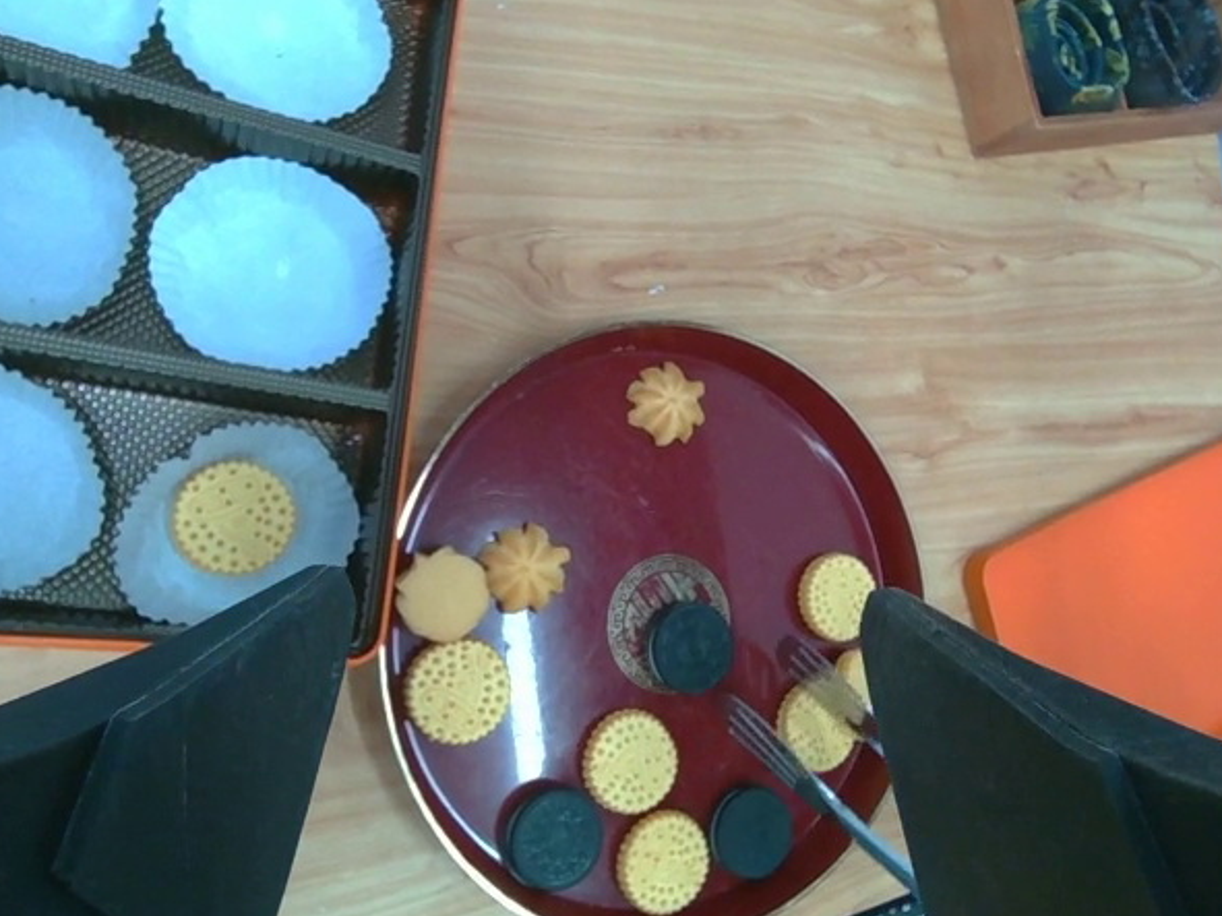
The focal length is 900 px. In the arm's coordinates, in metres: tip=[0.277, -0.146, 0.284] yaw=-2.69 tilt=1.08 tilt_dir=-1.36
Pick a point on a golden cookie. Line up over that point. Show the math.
Golden cookie: at (664, 855)
Going straight down, the gripper lands at: (357, 607)
Gap right in the image ≈ 0.152 m
Gap up in the image ≈ -0.115 m
Image right, in the arm's axes = (cos(yaw), sin(yaw)) = (cos(-2.69), sin(-2.69)) = (-0.900, -0.436)
Image up, in the arm's axes = (-sin(yaw), cos(yaw)) = (0.436, -0.900)
Move = gap right * image right + gap up * image up = 0.152 * (-0.900, -0.436) + (-0.115) * (0.436, -0.900) = (-0.187, 0.037) m
Target = tip + move = (0.277, -0.146) + (-0.187, 0.037) = (0.090, -0.109) m
Distance to move = sqrt((-0.187)^2 + 0.037^2) = 0.191 m
Lined up to begin with (within 0.02 m)? 0.191 >= 0.02, so no
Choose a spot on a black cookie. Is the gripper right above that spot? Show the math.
Black cookie: at (548, 830)
Going straight down, the gripper lands at: (357, 607)
Gap right in the image ≈ 0.090 m
Gap up in the image ≈ -0.098 m
Image right, in the arm's axes = (cos(yaw), sin(yaw)) = (cos(-2.69), sin(-2.69)) = (-0.900, -0.436)
Image up, in the arm's axes = (-sin(yaw), cos(yaw)) = (0.436, -0.900)
Move = gap right * image right + gap up * image up = 0.090 * (-0.900, -0.436) + (-0.098) * (0.436, -0.900) = (-0.124, 0.049) m
Target = tip + move = (0.277, -0.146) + (-0.124, 0.049) = (0.153, -0.097) m
Distance to move = sqrt((-0.124)^2 + 0.049^2) = 0.133 m
Lined up (within 0.02 m)? 0.133 >= 0.02, so no
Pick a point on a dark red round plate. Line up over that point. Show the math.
Dark red round plate: at (701, 520)
Going straight down, the gripper lands at: (357, 607)
Gap right in the image ≈ 0.172 m
Gap up in the image ≈ 0.051 m
Image right, in the arm's axes = (cos(yaw), sin(yaw)) = (cos(-2.69), sin(-2.69)) = (-0.900, -0.436)
Image up, in the arm's axes = (-sin(yaw), cos(yaw)) = (0.436, -0.900)
Move = gap right * image right + gap up * image up = 0.172 * (-0.900, -0.436) + 0.051 * (0.436, -0.900) = (-0.133, -0.121) m
Target = tip + move = (0.277, -0.146) + (-0.133, -0.121) = (0.144, -0.267) m
Distance to move = sqrt((-0.133)^2 + (-0.121)^2) = 0.180 m
Lined up to begin with (within 0.02 m)? 0.180 >= 0.02, so no
